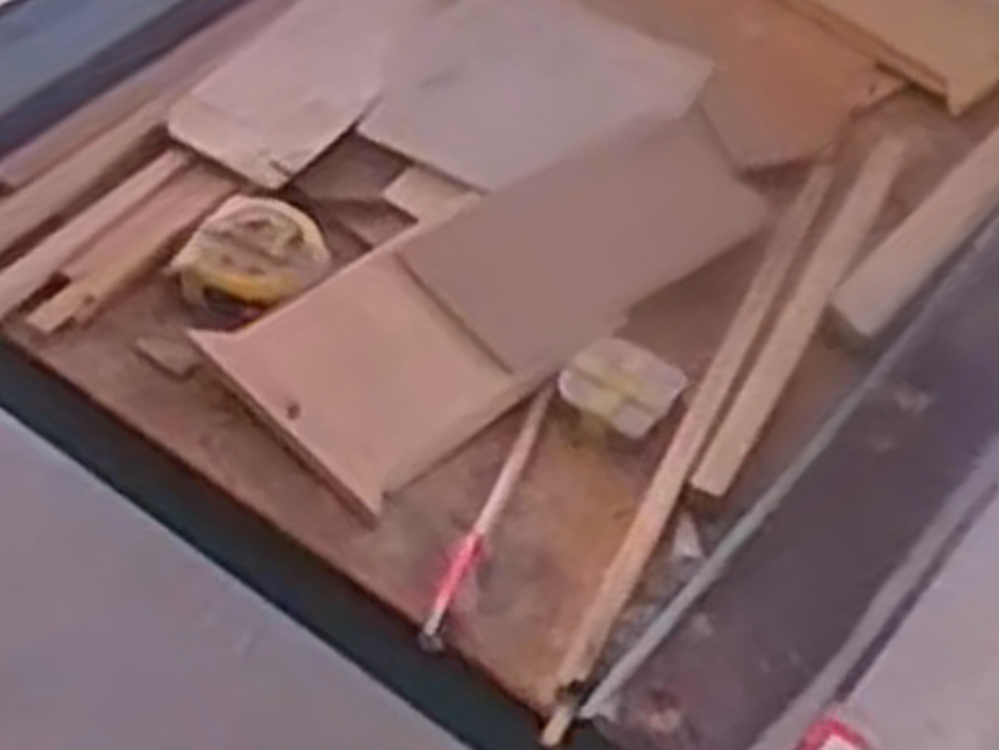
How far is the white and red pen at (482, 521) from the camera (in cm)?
71.7
